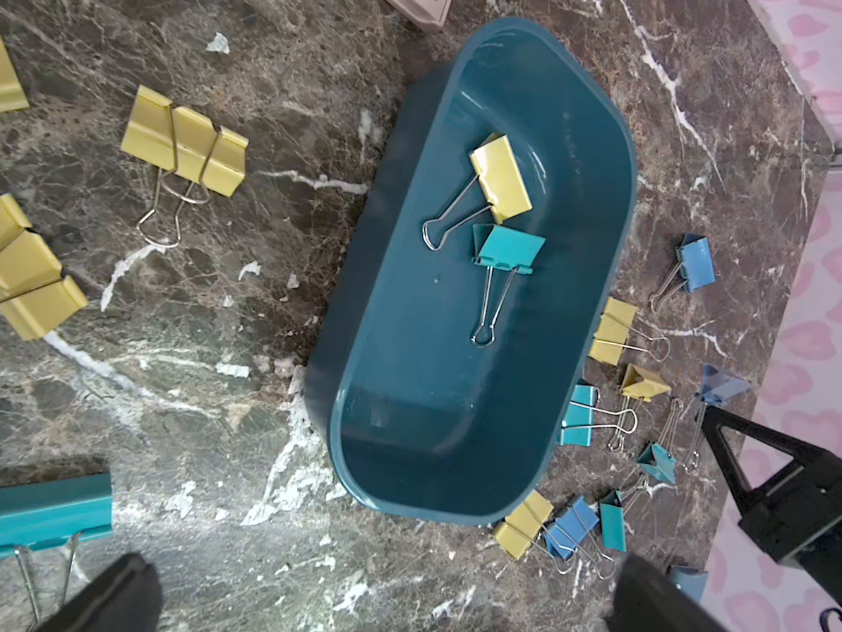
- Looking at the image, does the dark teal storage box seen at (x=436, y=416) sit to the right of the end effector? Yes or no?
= yes
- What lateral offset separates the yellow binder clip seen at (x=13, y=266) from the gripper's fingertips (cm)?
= 14.4 left
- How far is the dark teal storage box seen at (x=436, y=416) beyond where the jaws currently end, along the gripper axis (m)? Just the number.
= 0.201
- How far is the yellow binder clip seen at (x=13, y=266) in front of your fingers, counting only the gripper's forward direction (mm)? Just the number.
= 111
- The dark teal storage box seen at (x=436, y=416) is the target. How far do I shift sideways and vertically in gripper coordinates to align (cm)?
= 3.8 right and 12.2 down
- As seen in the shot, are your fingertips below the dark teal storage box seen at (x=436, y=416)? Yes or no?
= yes
